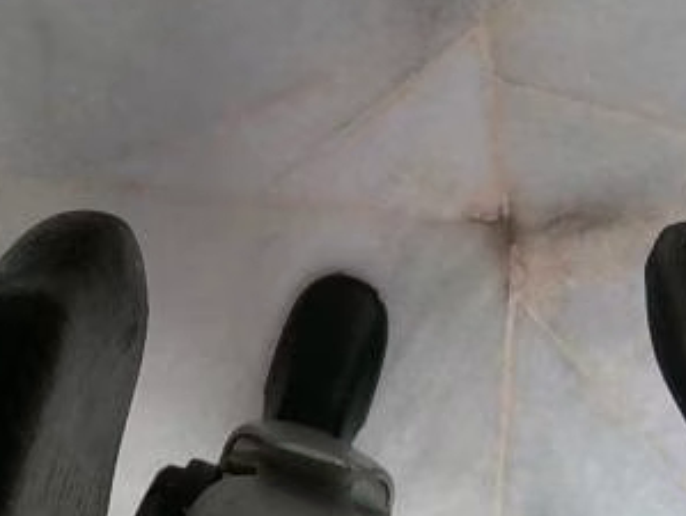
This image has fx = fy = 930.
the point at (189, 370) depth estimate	66cm.
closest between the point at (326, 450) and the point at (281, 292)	The point at (326, 450).
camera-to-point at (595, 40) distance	63cm.
